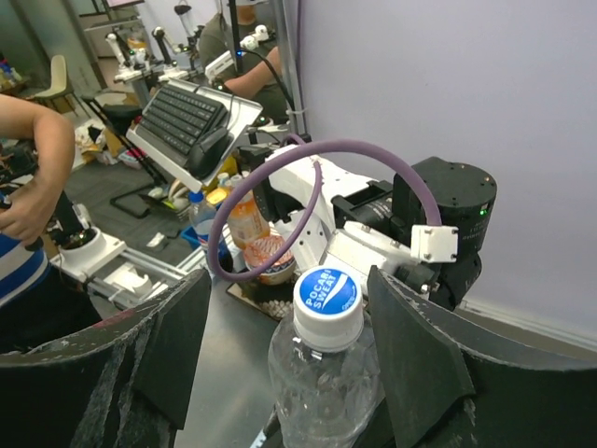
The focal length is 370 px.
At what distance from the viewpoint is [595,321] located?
2.219ft

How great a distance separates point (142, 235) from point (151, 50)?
1553mm

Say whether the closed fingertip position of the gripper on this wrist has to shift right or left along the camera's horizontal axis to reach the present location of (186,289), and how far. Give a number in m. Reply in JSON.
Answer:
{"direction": "left", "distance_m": 0.032}

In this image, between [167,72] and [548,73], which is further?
[167,72]

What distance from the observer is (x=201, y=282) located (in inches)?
5.22

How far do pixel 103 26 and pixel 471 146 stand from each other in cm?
408.5

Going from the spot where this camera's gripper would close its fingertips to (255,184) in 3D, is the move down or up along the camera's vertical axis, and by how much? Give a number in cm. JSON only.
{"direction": "up", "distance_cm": 4.4}

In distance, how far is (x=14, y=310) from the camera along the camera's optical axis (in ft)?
2.750

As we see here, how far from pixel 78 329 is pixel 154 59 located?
2.557 metres

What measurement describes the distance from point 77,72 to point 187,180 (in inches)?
173.68

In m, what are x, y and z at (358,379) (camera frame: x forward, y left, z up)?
(0.176, -0.029, -0.073)

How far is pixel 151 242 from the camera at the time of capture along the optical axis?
7.720ft

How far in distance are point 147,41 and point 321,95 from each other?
9.861 ft

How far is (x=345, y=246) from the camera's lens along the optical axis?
0.199m

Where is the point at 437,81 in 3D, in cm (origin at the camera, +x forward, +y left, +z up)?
(59.1, -22.7, 23.6)

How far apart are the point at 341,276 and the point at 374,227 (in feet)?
0.582

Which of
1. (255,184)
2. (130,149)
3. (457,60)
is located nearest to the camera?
(255,184)

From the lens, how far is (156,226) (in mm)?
2512

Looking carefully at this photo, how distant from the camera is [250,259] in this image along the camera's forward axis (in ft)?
2.677

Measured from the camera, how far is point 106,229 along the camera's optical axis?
258.8 cm

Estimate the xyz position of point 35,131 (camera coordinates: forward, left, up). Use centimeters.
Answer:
(80.6, 58.6, 21.4)

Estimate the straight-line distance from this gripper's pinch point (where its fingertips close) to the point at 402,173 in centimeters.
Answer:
8.6

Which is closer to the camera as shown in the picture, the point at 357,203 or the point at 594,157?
the point at 357,203

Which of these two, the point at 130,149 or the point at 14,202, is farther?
the point at 130,149

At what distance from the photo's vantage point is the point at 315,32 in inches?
25.99

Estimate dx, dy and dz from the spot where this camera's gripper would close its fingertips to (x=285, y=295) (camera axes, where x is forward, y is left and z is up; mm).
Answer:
(650, 24, -129)

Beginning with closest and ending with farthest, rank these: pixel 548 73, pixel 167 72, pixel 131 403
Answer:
pixel 131 403
pixel 548 73
pixel 167 72
